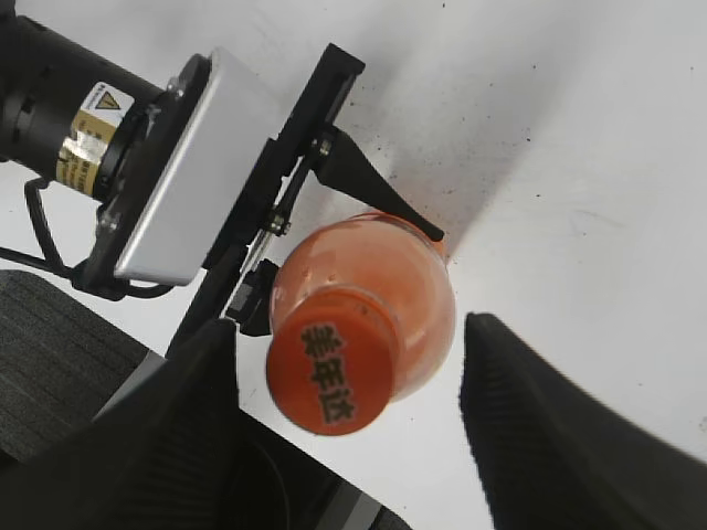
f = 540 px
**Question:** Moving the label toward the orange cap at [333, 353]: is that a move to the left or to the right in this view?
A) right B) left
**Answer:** A

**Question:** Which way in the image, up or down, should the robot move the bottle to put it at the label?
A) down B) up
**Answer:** B

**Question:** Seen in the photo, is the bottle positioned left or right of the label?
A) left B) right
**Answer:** B

